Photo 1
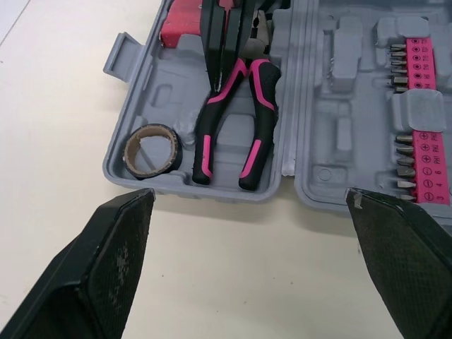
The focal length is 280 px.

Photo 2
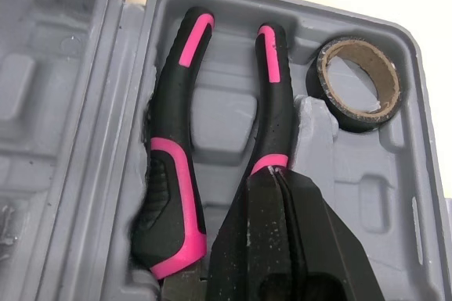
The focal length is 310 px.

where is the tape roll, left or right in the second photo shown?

right

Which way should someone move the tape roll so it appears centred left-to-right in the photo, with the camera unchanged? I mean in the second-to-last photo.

right

